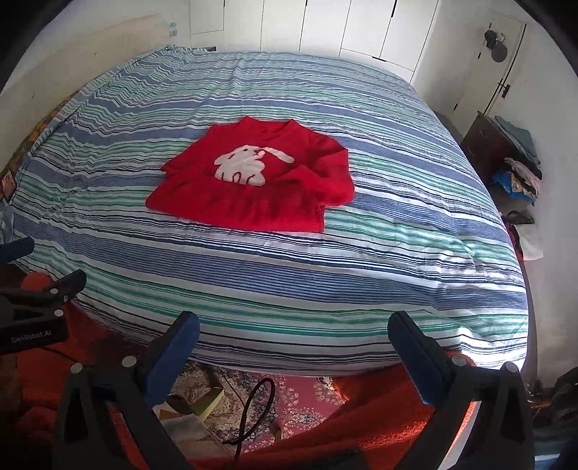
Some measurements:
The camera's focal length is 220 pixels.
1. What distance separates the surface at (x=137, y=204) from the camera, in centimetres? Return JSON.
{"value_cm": 40.0}
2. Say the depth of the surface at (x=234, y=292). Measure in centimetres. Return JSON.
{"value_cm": 33.3}
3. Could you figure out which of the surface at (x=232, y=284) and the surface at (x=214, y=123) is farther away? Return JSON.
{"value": "surface at (x=214, y=123)"}
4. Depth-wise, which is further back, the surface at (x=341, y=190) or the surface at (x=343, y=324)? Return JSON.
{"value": "surface at (x=341, y=190)"}
